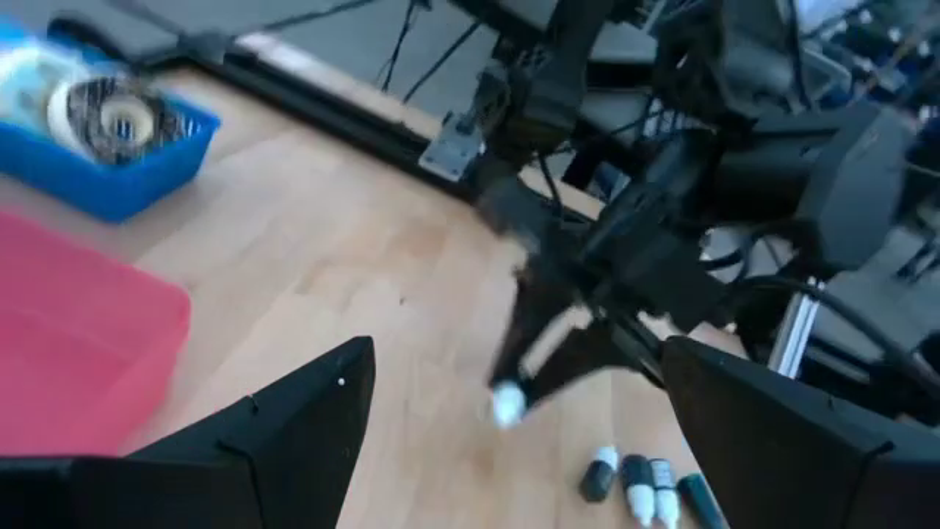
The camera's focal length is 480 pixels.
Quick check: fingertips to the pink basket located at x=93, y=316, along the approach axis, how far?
About 0.144 meters
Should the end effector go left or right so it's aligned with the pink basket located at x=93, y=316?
Left
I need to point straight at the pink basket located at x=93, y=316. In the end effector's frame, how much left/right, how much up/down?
0.225 meters left, 0.060 meters down
